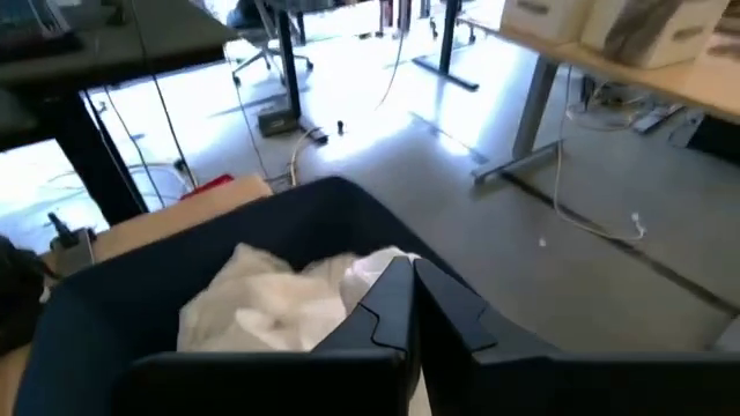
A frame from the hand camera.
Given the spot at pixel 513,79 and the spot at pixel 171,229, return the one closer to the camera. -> the spot at pixel 171,229
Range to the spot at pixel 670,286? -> 1.57 m
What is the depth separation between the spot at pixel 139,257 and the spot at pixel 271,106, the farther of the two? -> 2.37 m
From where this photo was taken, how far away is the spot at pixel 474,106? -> 2.75 m
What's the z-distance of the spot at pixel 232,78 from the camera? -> 3.03 m
